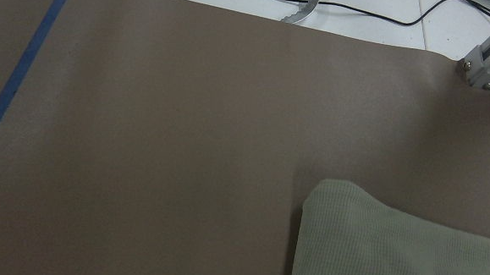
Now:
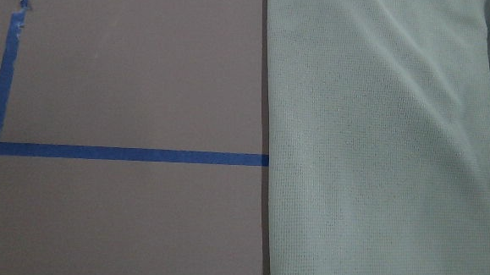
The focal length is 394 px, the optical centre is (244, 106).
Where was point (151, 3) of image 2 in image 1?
out of view
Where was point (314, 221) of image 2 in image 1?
out of view
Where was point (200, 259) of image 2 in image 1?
out of view
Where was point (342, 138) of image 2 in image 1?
out of view
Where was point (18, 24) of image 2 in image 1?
out of view
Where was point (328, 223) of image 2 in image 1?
out of view
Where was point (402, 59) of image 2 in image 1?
out of view
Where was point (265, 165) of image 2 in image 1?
out of view
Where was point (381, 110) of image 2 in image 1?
out of view
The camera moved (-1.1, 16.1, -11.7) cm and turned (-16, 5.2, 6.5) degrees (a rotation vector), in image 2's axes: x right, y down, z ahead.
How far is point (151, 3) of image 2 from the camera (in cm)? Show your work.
Same point in image 1: out of view, so can't triangulate
Estimated depth ≈ 35.2 cm
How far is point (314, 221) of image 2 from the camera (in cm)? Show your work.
Same point in image 1: out of view, so can't triangulate
Estimated depth ≈ 32.0 cm
